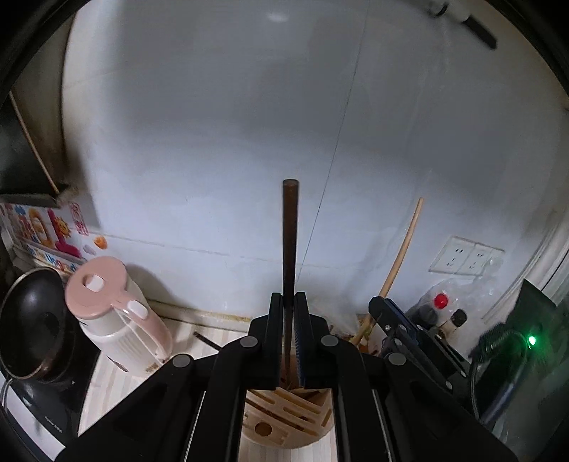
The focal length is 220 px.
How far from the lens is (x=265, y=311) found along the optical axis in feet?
1.445

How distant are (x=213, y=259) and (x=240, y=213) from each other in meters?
0.106

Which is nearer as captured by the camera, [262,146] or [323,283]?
[262,146]

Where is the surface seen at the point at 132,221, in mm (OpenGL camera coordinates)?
(-257, 32, -296)

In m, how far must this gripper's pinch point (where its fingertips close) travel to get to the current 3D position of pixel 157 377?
0.091

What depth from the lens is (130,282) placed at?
271mm

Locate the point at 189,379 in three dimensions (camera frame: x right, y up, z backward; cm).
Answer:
(-3.1, -4.4, -5.5)

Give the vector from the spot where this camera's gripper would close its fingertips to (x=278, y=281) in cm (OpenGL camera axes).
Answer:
(-1.6, -3.7, -25.1)

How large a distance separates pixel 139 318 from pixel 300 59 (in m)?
0.369

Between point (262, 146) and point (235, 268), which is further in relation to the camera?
point (235, 268)

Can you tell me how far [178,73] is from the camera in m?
0.170

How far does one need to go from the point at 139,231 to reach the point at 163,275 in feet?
0.347

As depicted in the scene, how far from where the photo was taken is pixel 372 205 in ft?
0.938

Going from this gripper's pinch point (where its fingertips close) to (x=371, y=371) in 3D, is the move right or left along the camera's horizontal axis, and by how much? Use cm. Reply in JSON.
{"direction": "right", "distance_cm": 3.0}

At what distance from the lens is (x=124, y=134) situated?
0.680 feet

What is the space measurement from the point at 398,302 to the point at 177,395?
49.0 cm

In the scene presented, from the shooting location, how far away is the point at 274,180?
0.866 ft

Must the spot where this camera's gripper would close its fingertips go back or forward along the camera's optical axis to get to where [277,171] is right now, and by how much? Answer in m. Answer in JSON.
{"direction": "forward", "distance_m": 0.126}

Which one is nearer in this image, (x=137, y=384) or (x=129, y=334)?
(x=129, y=334)

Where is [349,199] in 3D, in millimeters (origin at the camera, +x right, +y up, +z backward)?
(83, 56, -281)

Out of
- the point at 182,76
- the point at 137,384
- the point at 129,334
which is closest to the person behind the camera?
the point at 182,76

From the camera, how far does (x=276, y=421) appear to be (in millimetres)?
181

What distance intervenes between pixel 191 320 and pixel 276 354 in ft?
1.512

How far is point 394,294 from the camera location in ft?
1.358

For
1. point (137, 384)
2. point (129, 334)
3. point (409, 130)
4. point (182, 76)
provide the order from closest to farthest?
point (182, 76), point (409, 130), point (129, 334), point (137, 384)

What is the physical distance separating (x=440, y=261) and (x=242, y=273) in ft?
1.246

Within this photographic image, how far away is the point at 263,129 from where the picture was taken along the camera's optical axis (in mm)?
223
